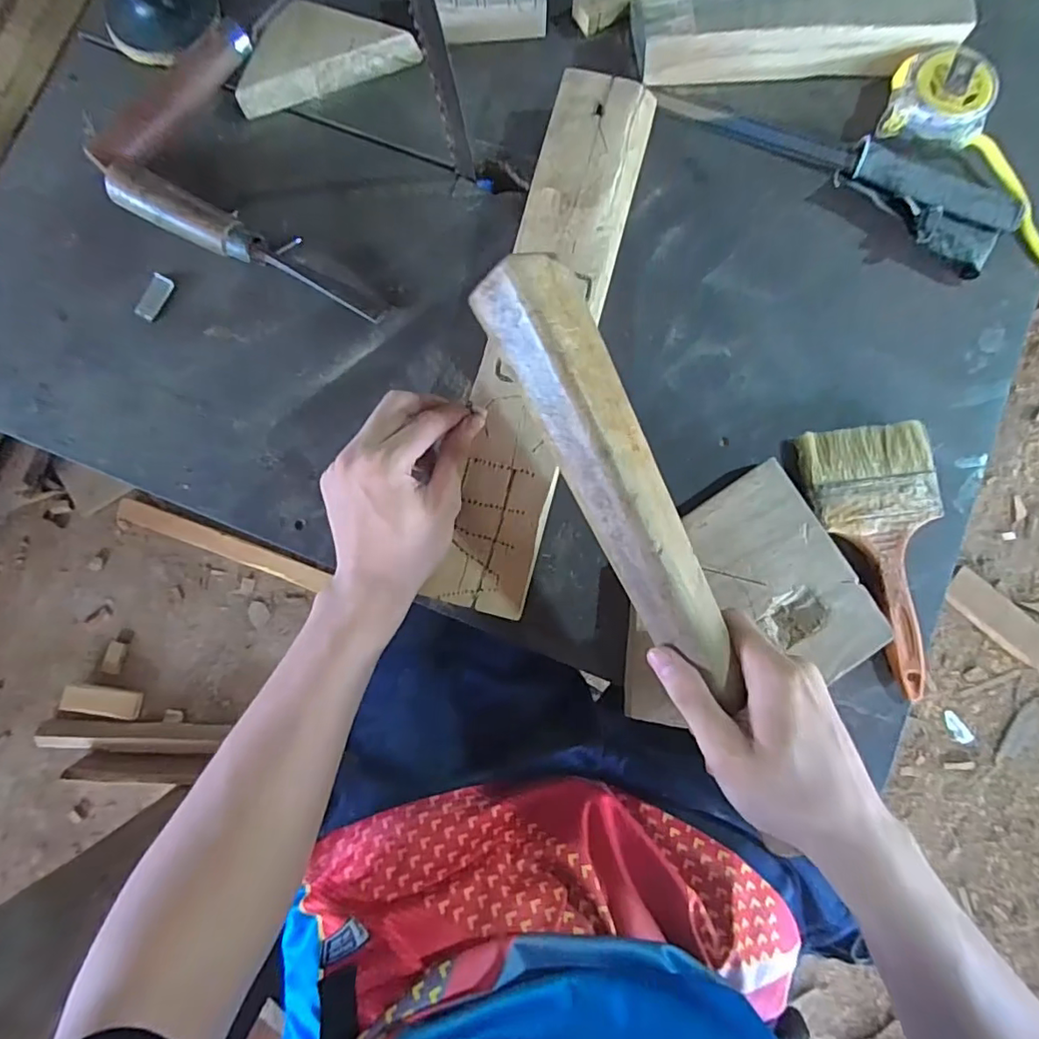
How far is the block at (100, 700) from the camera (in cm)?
109.4
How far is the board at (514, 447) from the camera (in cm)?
40.7
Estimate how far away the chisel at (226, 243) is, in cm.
42.1
